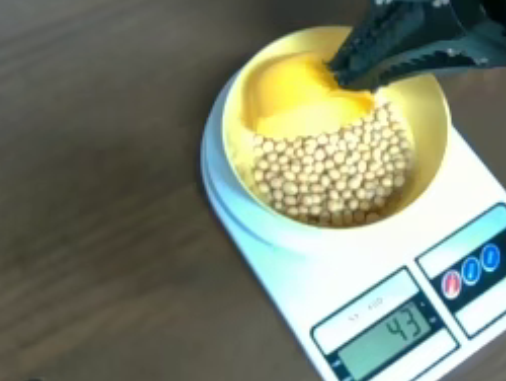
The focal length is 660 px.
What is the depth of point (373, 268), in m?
0.380
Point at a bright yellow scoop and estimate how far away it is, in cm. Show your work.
Location: (300, 106)
Endpoints: (245, 96), (371, 96)
Size in pixels = 371 - 245 = 126 px
Physical size ~ 6.3 cm
Distance = focal length * physical size / size in pixels = 660 * 6.3 / 126 = 33.0 cm
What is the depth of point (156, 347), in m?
0.378
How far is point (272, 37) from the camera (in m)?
0.464
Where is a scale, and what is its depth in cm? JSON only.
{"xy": [399, 300], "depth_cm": 37.6}
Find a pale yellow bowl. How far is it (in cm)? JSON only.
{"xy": [415, 98], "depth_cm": 37.1}
